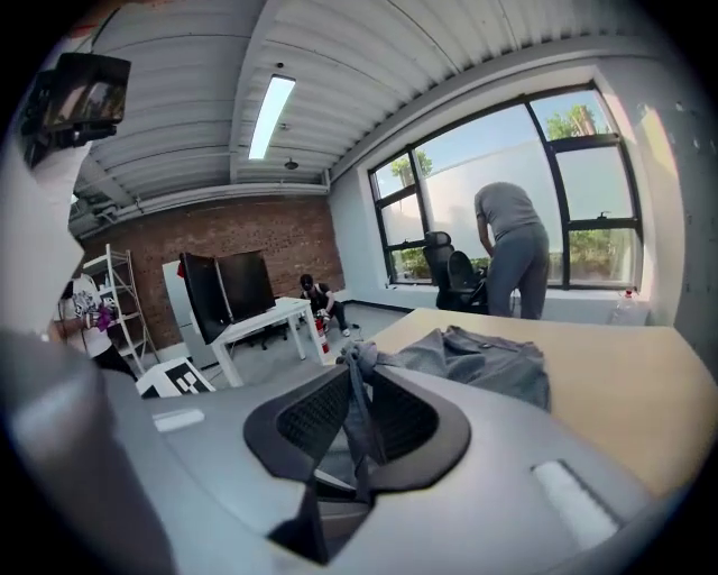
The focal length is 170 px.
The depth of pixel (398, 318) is two hundred forty-eight centimetres.
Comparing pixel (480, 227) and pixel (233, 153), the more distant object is pixel (233, 153).
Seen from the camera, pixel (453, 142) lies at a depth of one hundred sixty-two centimetres.
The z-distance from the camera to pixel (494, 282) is ninety-eight centimetres.
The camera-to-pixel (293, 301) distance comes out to one hundred forty-three centimetres.
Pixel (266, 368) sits one hundred sixty-seven centimetres from the camera.
